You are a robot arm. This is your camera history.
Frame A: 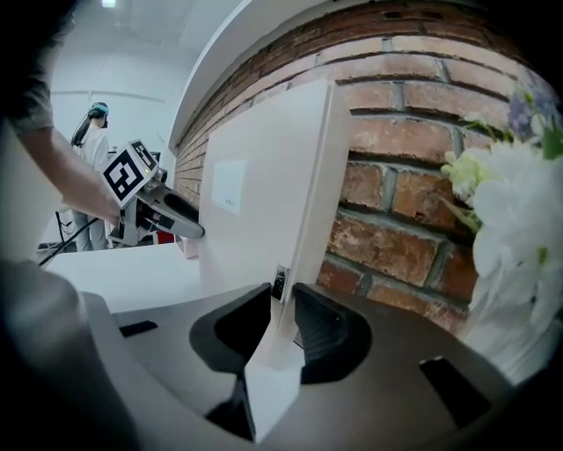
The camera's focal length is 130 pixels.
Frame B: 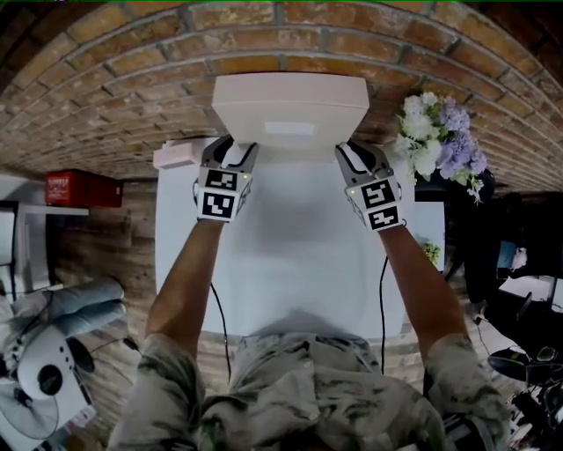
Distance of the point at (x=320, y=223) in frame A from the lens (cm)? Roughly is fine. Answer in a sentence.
The range from the camera to the point at (x=320, y=223) in frame A is 11 centimeters.
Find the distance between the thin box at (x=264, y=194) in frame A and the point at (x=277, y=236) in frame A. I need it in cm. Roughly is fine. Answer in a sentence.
The distance from the thin box at (x=264, y=194) in frame A to the point at (x=277, y=236) in frame A is 4 centimeters.
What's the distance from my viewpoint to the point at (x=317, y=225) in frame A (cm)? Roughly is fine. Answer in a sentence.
The distance from the camera to the point at (x=317, y=225) in frame A comes out to 11 centimeters.
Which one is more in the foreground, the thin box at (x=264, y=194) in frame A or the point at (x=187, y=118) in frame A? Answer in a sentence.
The thin box at (x=264, y=194) in frame A and the point at (x=187, y=118) in frame A differ in depth, and the closer of them is the thin box at (x=264, y=194) in frame A.
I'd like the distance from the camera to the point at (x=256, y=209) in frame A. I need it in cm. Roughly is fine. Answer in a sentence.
The point at (x=256, y=209) in frame A has a depth from the camera of 13 centimeters.
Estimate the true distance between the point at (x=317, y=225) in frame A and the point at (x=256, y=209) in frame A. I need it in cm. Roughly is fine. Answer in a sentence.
The distance from the point at (x=317, y=225) in frame A to the point at (x=256, y=209) in frame A is 6 centimeters.
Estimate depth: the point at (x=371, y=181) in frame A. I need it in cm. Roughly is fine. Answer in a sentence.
The camera sees the point at (x=371, y=181) in frame A at a depth of 12 centimeters.
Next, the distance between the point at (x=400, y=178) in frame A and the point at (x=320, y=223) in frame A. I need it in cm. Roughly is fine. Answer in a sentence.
As the crow flies, the point at (x=400, y=178) in frame A to the point at (x=320, y=223) in frame A is 10 centimeters.
